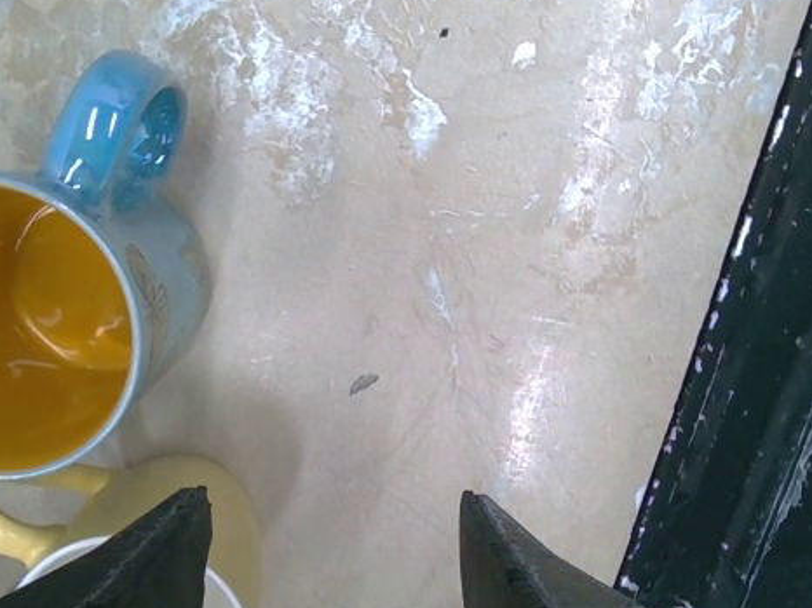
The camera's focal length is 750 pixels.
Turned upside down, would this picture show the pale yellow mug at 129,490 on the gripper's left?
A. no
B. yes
A
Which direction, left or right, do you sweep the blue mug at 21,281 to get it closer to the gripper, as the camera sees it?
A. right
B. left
A
